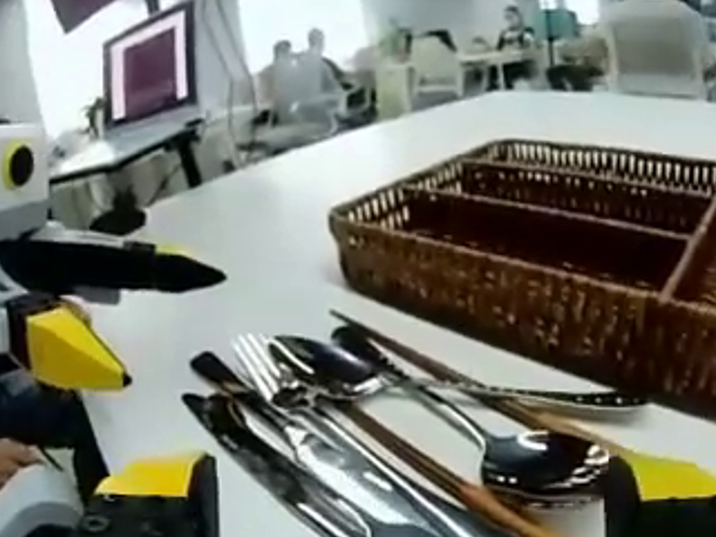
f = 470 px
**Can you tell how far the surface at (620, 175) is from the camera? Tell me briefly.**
Seen from the camera, the surface at (620, 175) lies at a depth of 15.5 inches.

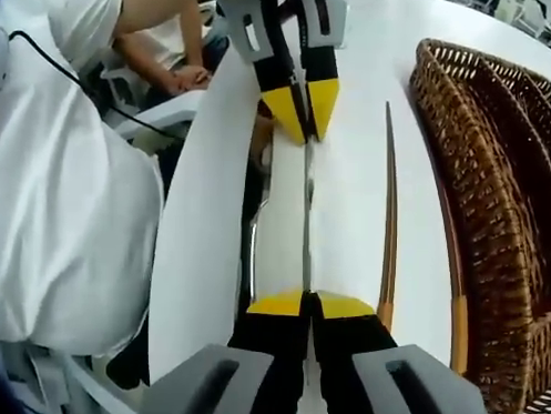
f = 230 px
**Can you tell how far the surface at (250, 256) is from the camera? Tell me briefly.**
Seen from the camera, the surface at (250, 256) lies at a depth of 5.6 inches.

